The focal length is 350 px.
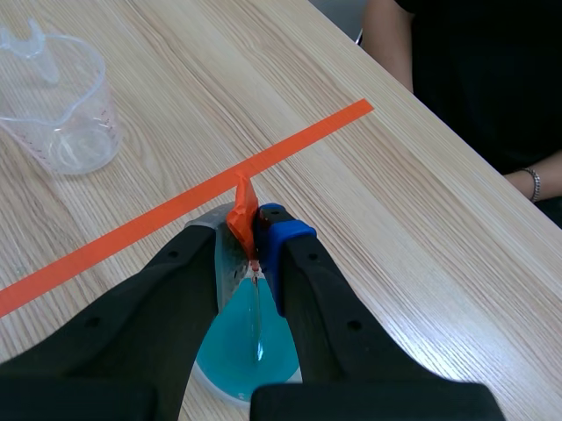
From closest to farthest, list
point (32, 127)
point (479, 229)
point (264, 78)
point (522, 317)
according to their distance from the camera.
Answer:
point (32, 127) < point (522, 317) < point (479, 229) < point (264, 78)

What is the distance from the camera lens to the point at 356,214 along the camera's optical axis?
341 mm

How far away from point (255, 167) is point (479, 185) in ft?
0.825

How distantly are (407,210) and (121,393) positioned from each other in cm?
34.2

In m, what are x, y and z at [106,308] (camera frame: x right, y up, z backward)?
(-0.035, -0.020, -0.067)

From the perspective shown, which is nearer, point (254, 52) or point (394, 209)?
point (394, 209)

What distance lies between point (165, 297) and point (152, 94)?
1.140ft

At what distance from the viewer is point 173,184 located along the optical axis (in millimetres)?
325

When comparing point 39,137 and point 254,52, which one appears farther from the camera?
point 254,52

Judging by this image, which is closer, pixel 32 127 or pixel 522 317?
pixel 32 127

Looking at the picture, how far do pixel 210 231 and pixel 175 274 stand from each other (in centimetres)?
2.3

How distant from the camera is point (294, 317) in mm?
94

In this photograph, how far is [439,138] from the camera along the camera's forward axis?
15.98 inches

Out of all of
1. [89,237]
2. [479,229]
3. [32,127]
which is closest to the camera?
[32,127]

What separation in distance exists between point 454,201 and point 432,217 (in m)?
0.038

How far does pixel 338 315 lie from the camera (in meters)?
0.068

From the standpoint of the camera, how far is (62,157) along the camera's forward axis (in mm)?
275

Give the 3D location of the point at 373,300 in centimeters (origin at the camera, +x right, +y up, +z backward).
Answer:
(7.7, -8.1, -30.4)

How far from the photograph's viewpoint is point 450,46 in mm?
521

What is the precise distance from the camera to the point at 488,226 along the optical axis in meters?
0.359

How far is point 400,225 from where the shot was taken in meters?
0.343

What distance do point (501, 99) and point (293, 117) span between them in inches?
13.57

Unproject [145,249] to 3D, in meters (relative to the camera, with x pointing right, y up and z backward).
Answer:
(-0.121, -0.035, -0.293)
